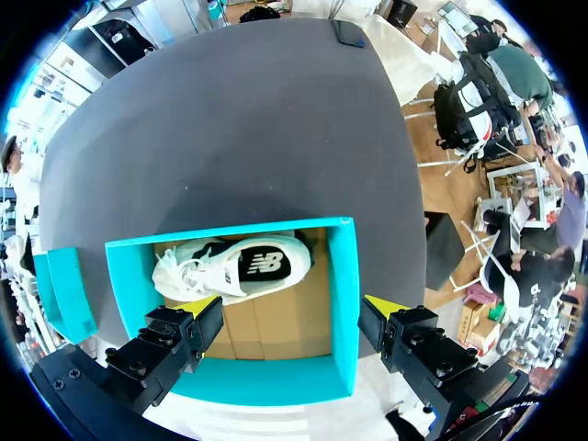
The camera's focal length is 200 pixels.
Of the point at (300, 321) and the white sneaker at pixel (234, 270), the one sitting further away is the point at (300, 321).
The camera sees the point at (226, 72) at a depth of 34 centimetres.
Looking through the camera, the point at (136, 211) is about 34 centimetres away.
